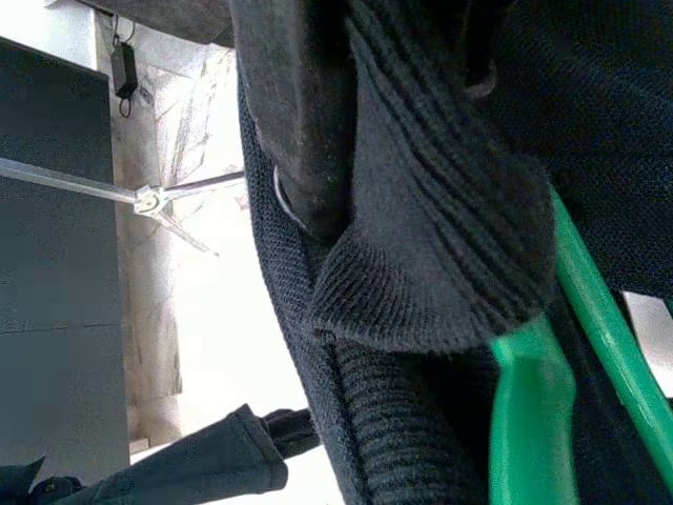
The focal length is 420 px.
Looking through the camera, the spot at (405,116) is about 63 mm away.
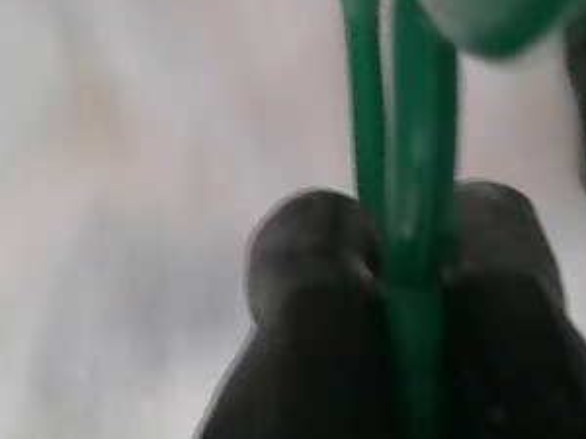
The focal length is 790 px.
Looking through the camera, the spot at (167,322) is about 665 mm away.
